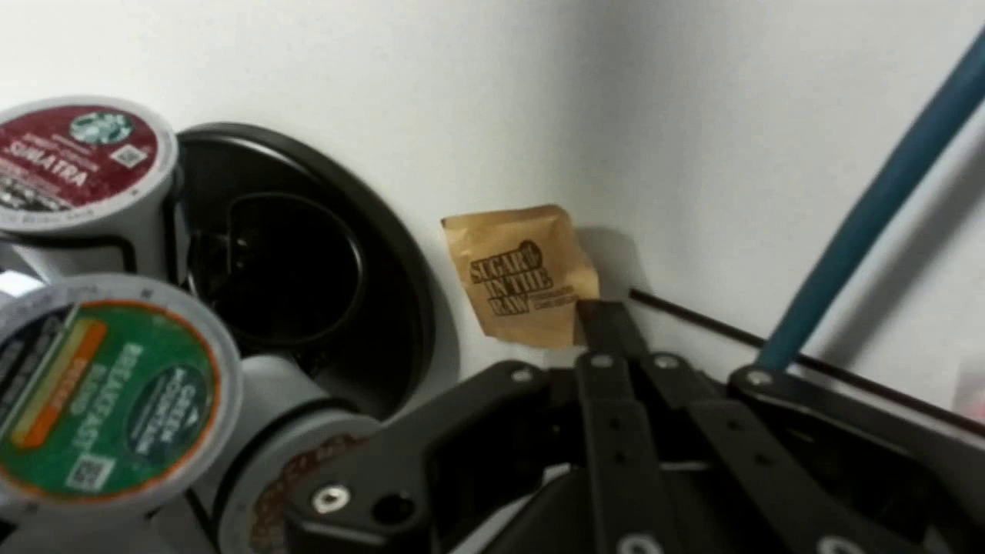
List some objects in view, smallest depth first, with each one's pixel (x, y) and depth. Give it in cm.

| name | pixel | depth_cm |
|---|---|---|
| coffee pod | [118, 393] | 11.5 |
| coffee pod | [86, 183] | 13.6 |
| coffee pod | [287, 427] | 14.6 |
| thin black stick | [701, 320] | 18.8 |

